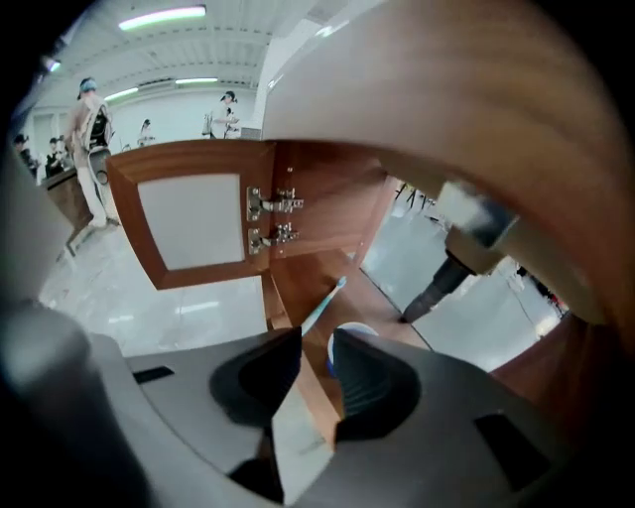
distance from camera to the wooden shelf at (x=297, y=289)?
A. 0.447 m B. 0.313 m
B
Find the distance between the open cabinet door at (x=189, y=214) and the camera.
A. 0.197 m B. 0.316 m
A
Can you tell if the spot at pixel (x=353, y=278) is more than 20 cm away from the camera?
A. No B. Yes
B
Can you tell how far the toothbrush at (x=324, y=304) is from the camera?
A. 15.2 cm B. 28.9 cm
B
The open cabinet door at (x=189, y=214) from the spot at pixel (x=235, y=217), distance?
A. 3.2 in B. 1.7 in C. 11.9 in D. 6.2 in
A
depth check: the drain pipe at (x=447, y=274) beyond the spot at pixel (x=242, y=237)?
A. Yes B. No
B
